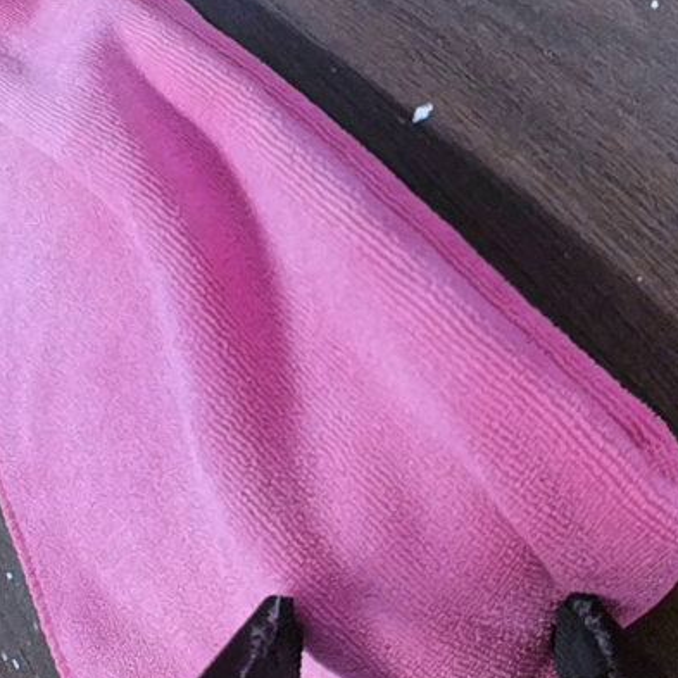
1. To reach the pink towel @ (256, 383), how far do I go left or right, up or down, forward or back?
left 0.031 m, up 0.034 m, forward 0.026 m
